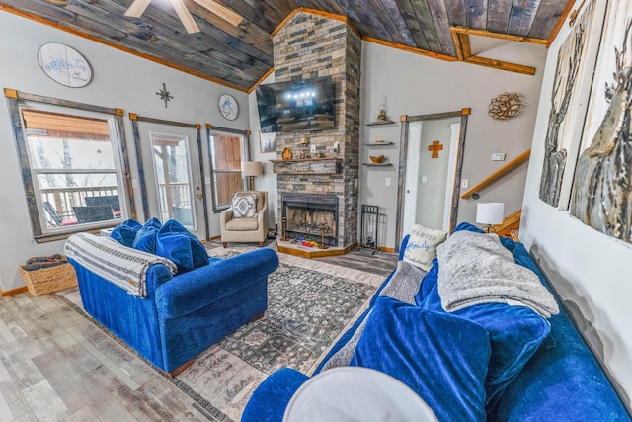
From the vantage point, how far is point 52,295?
2553 mm

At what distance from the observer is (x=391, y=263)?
3.35m

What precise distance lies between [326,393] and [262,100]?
4134 millimetres

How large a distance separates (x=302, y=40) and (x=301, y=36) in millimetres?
57

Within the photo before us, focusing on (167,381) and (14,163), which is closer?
(167,381)

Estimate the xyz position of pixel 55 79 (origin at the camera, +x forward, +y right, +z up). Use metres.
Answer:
(2.69, -2.83, 1.43)

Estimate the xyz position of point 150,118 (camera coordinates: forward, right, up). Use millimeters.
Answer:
(3531, -2355, 1322)

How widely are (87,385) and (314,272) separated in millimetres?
2107

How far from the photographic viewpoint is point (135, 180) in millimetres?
3453

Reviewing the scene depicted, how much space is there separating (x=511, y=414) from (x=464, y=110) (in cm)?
326

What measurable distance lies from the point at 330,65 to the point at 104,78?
285 centimetres

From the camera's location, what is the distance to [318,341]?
1850 millimetres

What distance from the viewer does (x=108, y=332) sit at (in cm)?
195

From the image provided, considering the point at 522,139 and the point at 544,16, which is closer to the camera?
the point at 544,16

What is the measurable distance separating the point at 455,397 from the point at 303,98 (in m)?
3.70

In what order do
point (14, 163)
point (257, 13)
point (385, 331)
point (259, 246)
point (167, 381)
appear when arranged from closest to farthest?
point (385, 331) < point (167, 381) < point (14, 163) < point (257, 13) < point (259, 246)

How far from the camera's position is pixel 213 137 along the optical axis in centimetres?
451

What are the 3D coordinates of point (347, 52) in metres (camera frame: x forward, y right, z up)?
(3.28, 0.41, 2.09)

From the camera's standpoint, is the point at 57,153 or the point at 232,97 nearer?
the point at 57,153

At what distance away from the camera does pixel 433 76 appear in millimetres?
3174

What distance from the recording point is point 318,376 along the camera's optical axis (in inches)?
18.3

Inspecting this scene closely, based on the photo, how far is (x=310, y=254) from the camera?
361 centimetres

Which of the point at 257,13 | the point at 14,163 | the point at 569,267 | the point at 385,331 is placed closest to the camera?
the point at 385,331
